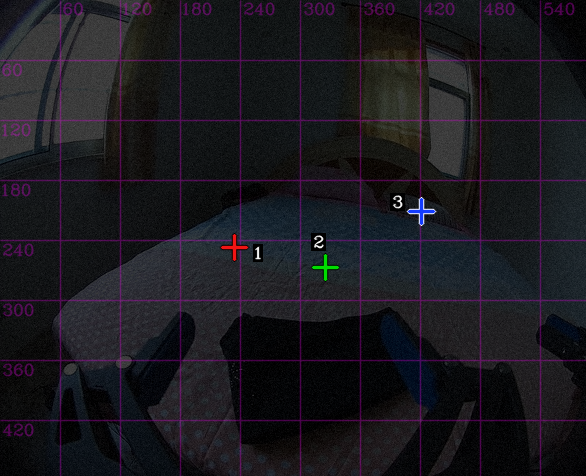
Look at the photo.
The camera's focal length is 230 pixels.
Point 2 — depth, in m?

0.58 m.

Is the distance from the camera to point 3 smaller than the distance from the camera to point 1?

Nope.

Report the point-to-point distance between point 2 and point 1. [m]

0.26 m.

